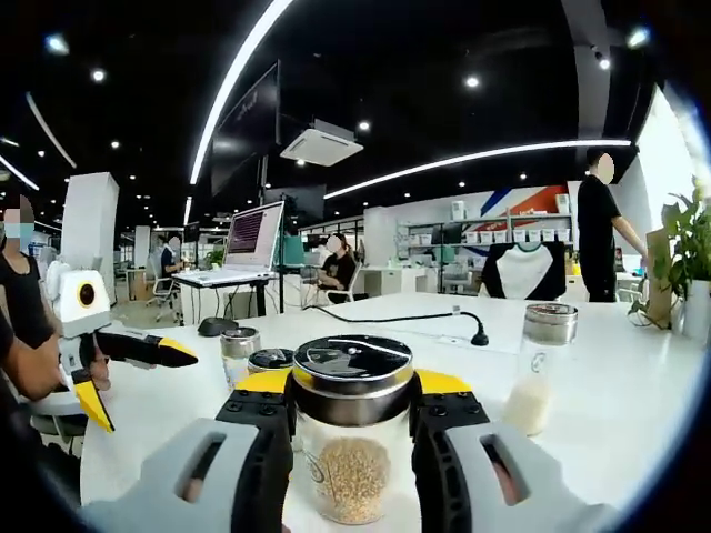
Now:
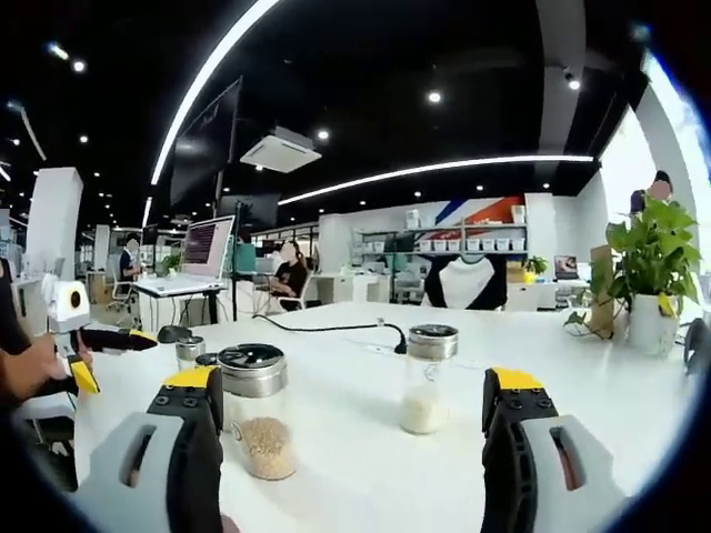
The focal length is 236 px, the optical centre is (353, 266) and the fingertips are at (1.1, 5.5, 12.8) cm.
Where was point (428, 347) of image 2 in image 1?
[550, 326]
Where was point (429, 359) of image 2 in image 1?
[549, 341]
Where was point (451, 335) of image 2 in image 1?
[572, 313]
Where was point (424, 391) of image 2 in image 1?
[536, 383]
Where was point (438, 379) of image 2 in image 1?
[547, 369]
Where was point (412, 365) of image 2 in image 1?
[526, 351]
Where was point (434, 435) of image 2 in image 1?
[541, 436]
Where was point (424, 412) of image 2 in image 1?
[538, 408]
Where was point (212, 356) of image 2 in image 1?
[273, 355]
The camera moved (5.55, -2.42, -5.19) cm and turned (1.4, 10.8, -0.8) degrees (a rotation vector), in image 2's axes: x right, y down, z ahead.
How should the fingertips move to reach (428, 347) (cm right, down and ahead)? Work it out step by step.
Same point in image 1: (550, 326)
Lens distortion: too large to triangulate
Depth ≈ 20.5 cm
Right of the camera ≈ 7.1 cm
Down from the camera ≈ 7.6 cm
From the fingertips = (right, down, depth) − fingertips = (7.1, 7.6, 20.5) − (1.1, 5.5, 12.8) = (6.0, 2.1, 7.7) cm
Would closing now pinch that exact spot? no
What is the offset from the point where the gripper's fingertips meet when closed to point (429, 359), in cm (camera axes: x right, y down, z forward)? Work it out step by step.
Same point in image 1: (549, 341)
Lens distortion: too large to triangulate
Depth ≈ 20.4 cm
Right of the camera ≈ 7.2 cm
Down from the camera ≈ 8.8 cm
From the fingertips = (right, down, depth) − fingertips = (7.2, 8.8, 20.4) − (1.1, 5.5, 12.8) = (6.1, 3.3, 7.6) cm
Would closing now pinch that exact spot? no
